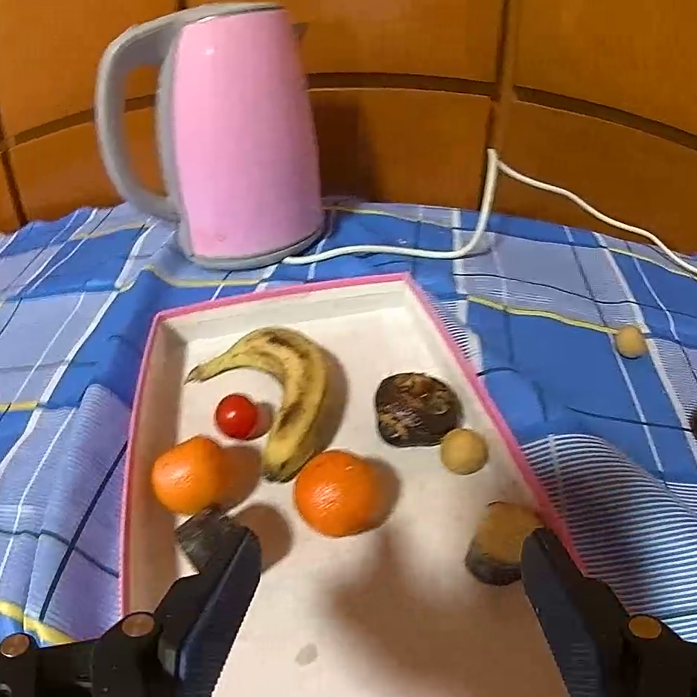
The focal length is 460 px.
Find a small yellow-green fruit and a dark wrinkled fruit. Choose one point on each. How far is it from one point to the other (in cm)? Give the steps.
Small yellow-green fruit: pixel (461, 450), depth ~ 22.8 cm
Dark wrinkled fruit: pixel (415, 406), depth ~ 23.9 cm
Offset across the image ~ 3.1 cm
Depth offset = 23.9 - 22.8 = 1.1 cm
Distance = sqrt(offset across the image**2 + depth offset**2) = sqrt(3.1**2 + 1.1**2) = 3.3 cm
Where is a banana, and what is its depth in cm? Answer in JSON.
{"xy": [283, 353], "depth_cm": 26.6}
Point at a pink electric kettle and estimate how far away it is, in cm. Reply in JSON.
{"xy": [237, 148], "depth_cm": 31.2}
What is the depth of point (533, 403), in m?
0.252
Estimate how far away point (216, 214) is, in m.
0.348
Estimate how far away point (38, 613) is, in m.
0.145
